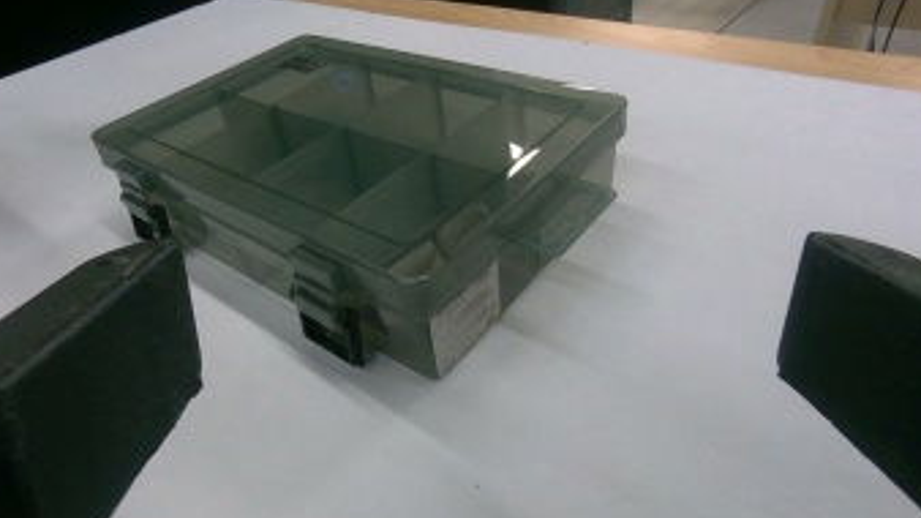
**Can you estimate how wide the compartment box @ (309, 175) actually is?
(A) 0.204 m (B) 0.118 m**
(A)

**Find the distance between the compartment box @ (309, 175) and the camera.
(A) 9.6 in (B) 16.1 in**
(A)

